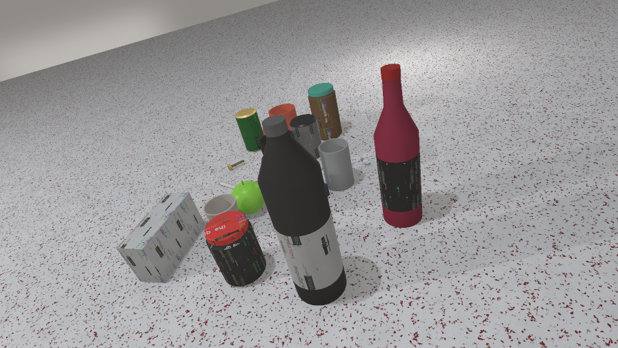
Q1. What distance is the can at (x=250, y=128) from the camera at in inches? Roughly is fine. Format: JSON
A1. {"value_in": 40}

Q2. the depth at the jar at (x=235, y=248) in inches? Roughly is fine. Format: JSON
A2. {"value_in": 22}

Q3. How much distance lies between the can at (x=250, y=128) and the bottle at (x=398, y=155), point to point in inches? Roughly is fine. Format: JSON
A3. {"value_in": 22}

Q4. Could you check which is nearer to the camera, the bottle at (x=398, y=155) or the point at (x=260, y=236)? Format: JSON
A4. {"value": "bottle at (x=398, y=155)"}

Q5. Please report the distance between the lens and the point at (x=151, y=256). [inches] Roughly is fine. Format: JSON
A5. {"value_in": 25}

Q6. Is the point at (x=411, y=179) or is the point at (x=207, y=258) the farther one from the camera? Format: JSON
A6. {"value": "point at (x=207, y=258)"}

